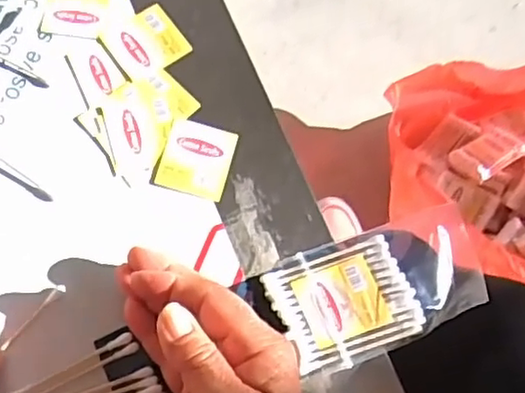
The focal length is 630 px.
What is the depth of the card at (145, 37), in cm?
39.2
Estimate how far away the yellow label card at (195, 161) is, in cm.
37.1
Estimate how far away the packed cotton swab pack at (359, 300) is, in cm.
34.9
